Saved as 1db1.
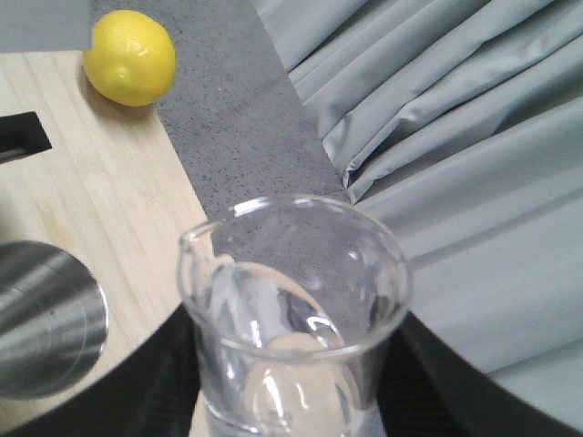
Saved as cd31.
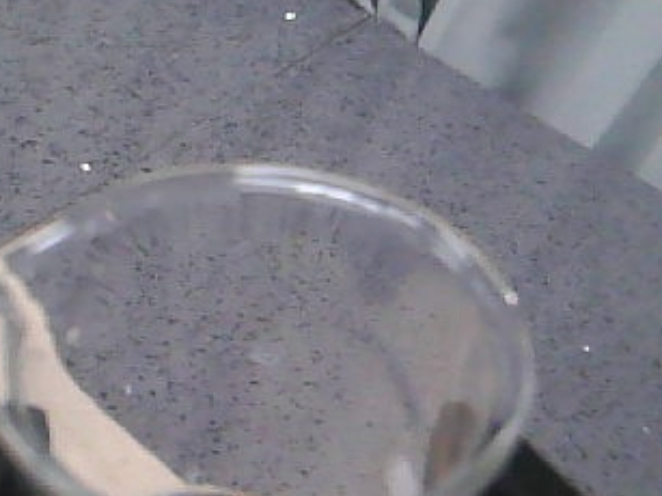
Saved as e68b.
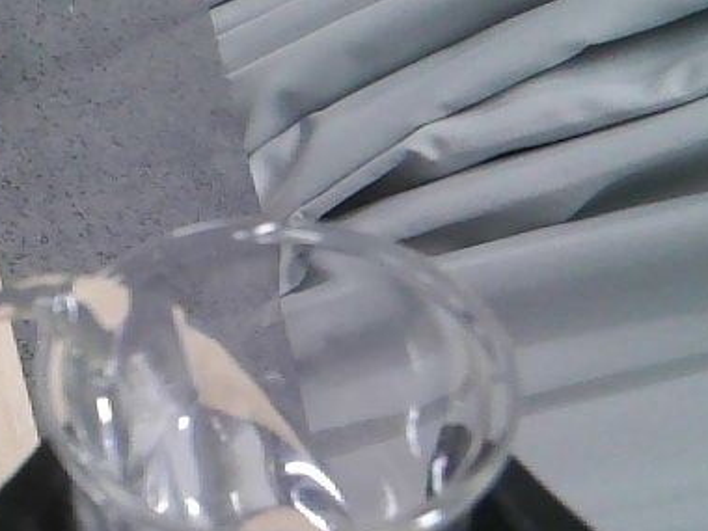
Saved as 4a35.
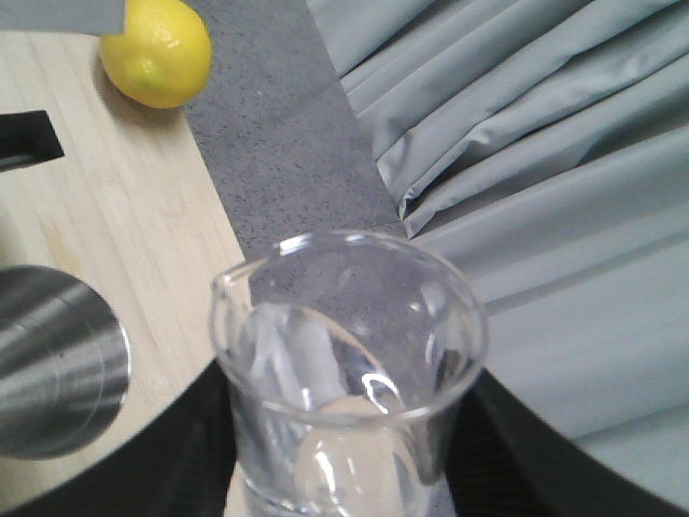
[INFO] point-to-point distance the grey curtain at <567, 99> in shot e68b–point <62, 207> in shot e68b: 32.7 centimeters
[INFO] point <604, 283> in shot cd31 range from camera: 45.4 centimeters
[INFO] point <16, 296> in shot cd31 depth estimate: 7.6 centimeters
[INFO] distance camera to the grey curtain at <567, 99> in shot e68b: 59.6 centimeters
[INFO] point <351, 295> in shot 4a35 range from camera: 12.4 centimeters
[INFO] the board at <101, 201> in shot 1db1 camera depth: 30.9 centimeters
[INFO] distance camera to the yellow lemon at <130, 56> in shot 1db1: 31.2 centimeters
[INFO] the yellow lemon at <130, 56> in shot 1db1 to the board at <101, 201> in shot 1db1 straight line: 10.2 centimeters
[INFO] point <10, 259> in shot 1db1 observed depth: 13.0 centimeters
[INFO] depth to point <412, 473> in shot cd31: 10.2 centimeters
